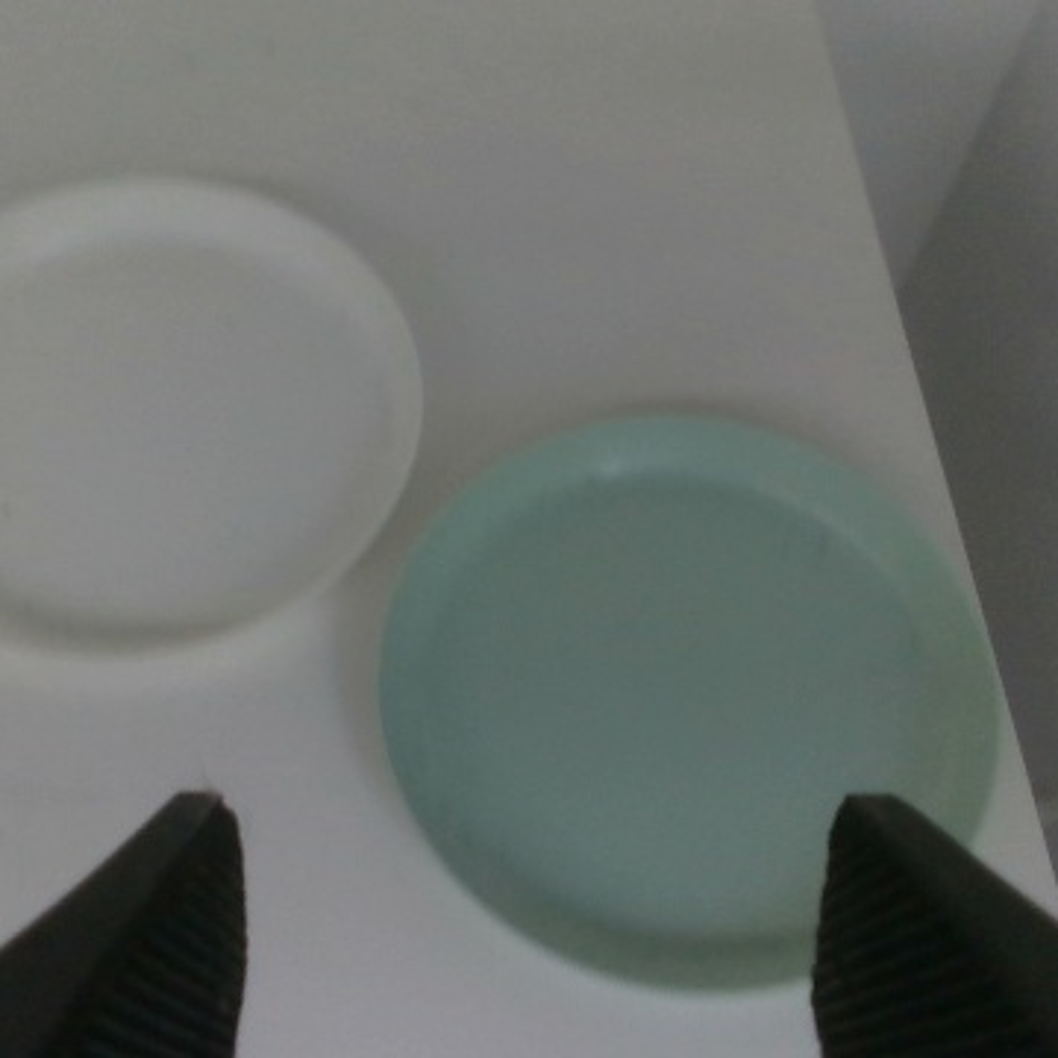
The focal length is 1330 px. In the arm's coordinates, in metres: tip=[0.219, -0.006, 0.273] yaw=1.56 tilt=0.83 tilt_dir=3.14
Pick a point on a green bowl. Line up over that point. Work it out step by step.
Green bowl: pixel (686, 683)
Where the gripper would land: below the image
Offset right in the image ≈ 0.061 m
Offset up in the image ≈ 0.123 m
Image right, in the arm's axes = (cos(yaw), sin(yaw)) = (cos(1.56), sin(1.56)) = (0.011, 1.000)
Image up, in the arm's axes = (-sin(yaw), cos(yaw)) = (-1.000, 0.011)
Move = offset right · image right + offset up · image up = 0.061 · (0.011, 1.000) + 0.123 · (-1.000, 0.011) = (-0.122, 0.062) m
Goal = tip + move = (0.219, -0.006) + (-0.122, 0.062) = (0.097, 0.056) m
Distance to move = √((-0.122)² + 0.062²) = 0.137 m
Lined up to begin with (within 0.02 m)? 0.137 ≥ 0.02, so no
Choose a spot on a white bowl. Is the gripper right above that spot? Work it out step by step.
White bowl: pixel (130, 404)
Where the gripper would land: below the image
Offset right in the image ≈ -0.124 m
Offset up in the image ≈ 0.220 m
Image right, in the arm's axes = (cos(yaw), sin(yaw)) = (cos(1.56), sin(1.56)) = (0.011, 1.000)
Image up, in the arm's axes = (-sin(yaw), cos(yaw)) = (-1.000, 0.011)
Move = offset right · image right + offset up · image up = -0.124 · (0.011, 1.000) + 0.220 · (-1.000, 0.011) = (-0.221, -0.122) m
Goal = tip + move = (0.219, -0.006) + (-0.221, -0.122) = (-0.002, -0.128) m
Distance to move = √((-0.221)² + (-0.122)²) = 0.252 m
Lined up (within 0.02 m)? 0.252 ≥ 0.02, so no
